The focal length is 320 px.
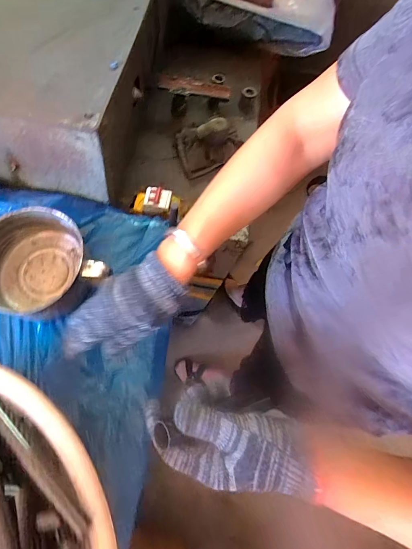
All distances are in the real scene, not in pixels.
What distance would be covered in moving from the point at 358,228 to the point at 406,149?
68 mm

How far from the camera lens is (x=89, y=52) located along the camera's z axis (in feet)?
1.342

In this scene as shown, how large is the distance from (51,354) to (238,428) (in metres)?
0.271

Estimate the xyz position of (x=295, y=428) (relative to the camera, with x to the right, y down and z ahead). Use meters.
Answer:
(0.072, 0.128, 0.305)

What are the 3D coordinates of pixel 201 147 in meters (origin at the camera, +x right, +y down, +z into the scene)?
(-0.012, -0.259, 0.611)

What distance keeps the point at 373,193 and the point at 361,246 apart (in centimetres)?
4.2

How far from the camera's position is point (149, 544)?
3.139 ft

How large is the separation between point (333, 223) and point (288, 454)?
0.656 ft

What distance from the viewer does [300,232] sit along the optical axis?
0.401 meters

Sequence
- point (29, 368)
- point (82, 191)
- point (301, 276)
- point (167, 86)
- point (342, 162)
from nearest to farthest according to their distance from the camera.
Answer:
point (342, 162) → point (301, 276) → point (29, 368) → point (82, 191) → point (167, 86)

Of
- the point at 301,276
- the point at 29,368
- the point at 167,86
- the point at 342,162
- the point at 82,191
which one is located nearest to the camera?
the point at 342,162

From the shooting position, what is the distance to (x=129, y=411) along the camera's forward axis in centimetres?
42.8

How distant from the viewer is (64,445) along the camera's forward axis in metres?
0.300

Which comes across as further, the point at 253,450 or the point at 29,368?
the point at 29,368

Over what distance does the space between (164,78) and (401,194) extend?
1.883 ft

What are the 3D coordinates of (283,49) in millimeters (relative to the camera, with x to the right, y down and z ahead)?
(186, -557, 738)

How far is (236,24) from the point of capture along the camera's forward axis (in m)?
0.700

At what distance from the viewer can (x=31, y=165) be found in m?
0.450

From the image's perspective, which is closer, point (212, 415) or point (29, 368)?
point (212, 415)

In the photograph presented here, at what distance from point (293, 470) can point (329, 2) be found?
919 millimetres

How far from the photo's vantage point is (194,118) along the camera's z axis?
2.310 feet

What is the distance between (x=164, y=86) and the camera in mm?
619

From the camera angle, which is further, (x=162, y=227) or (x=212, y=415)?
(x=162, y=227)
